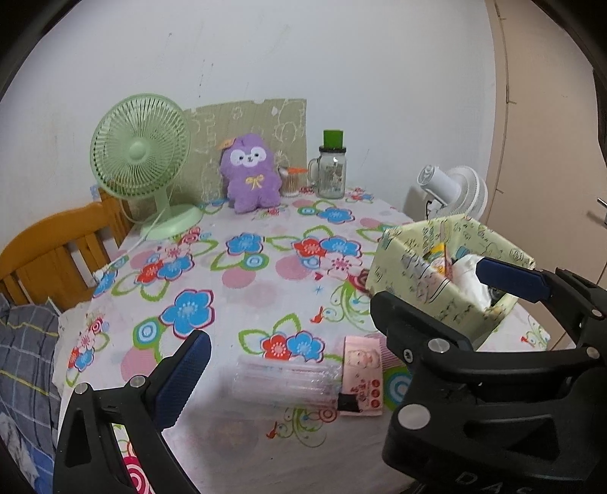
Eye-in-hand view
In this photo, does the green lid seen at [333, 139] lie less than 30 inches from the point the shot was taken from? yes
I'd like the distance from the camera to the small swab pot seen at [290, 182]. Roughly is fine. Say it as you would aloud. twenty-four inches
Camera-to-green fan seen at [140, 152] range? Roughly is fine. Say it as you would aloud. twelve inches
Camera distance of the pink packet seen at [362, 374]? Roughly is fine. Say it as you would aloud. eight inches
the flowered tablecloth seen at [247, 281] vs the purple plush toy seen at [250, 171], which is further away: the purple plush toy
